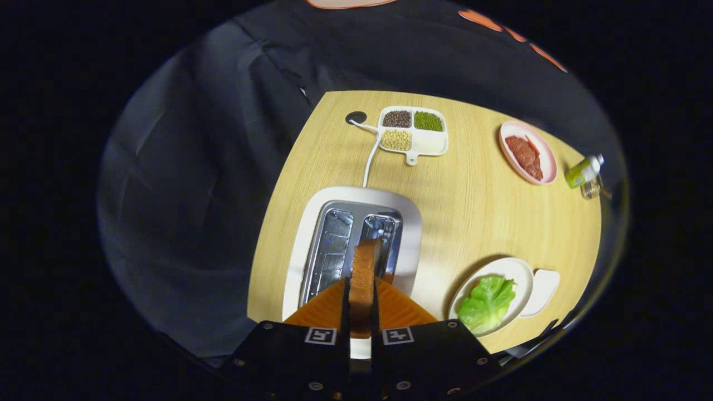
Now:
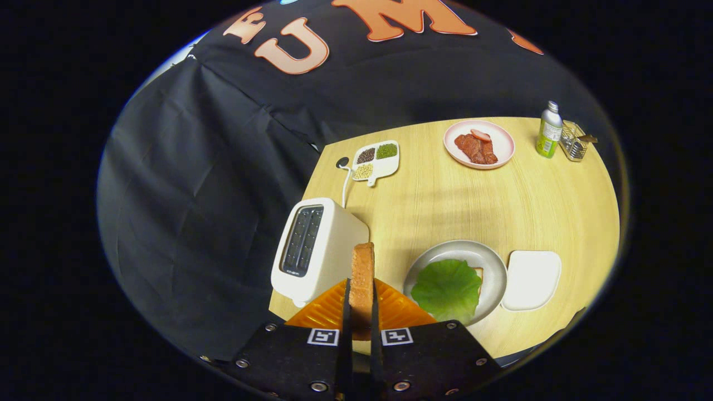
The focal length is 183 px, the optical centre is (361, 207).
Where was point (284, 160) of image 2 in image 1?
[262, 103]
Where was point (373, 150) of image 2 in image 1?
[407, 114]
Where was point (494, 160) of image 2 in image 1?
[541, 177]
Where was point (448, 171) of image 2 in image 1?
[499, 172]
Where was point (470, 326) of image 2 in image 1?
[494, 331]
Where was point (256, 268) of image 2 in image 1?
[214, 245]
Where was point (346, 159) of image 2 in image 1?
[362, 115]
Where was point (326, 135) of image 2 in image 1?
[321, 81]
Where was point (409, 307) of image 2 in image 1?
on the gripper
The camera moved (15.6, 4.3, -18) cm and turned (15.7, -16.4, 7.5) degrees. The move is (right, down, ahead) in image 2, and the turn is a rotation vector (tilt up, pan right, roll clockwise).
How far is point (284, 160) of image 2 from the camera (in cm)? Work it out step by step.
In image 1: (262, 103)
Lens distortion: too large to triangulate
Depth ≈ 89.6 cm
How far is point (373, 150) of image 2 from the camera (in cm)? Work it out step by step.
In image 1: (407, 114)
Lens distortion: too large to triangulate
Depth ≈ 57.0 cm
